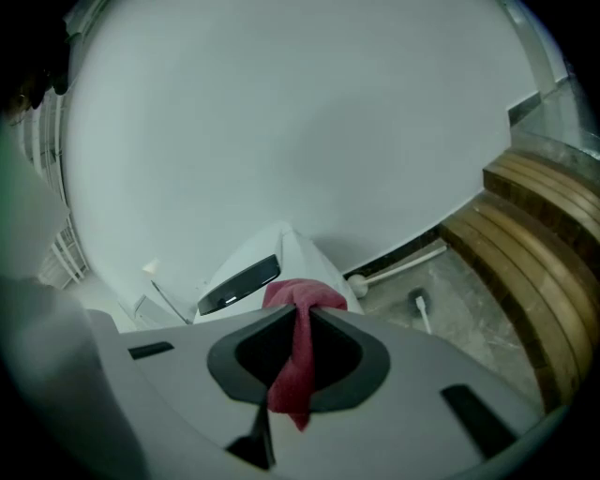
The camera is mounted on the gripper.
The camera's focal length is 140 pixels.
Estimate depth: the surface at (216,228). 53.1 centimetres
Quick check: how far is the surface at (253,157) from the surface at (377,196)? 41.8 centimetres
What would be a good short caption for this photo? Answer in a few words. Gripper holding a reddish cloth near stairs
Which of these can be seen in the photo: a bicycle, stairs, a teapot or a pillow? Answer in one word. Stairs
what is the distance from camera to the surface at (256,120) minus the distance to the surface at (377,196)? -10.6 centimetres
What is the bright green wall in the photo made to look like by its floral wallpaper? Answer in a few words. The wall is plain and whitish, without wallpaper.
